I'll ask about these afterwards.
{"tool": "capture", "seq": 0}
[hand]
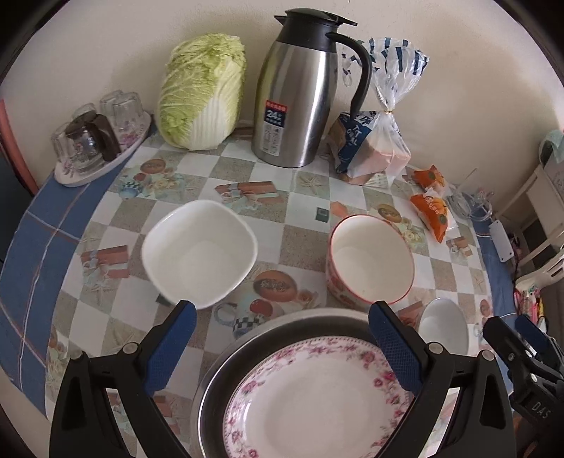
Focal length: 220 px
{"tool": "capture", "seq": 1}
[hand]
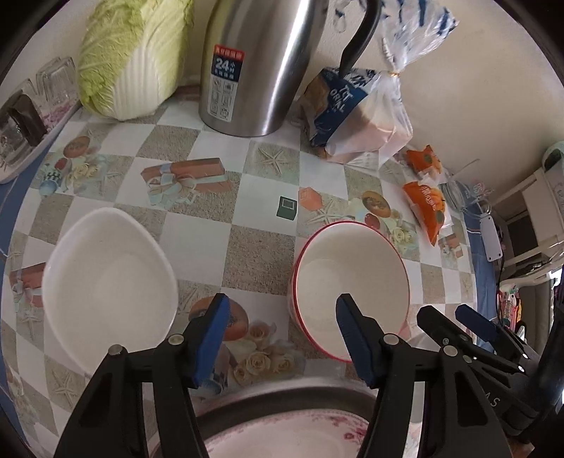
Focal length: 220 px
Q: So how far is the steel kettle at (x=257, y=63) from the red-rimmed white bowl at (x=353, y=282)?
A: 24 centimetres
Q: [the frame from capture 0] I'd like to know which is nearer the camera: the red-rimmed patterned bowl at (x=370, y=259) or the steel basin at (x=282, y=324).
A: the steel basin
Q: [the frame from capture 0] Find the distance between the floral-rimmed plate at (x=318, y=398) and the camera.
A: 17 centimetres
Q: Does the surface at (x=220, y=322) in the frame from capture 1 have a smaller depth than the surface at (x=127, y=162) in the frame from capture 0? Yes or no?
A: yes
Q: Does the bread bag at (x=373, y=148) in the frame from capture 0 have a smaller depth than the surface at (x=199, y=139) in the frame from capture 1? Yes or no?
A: no
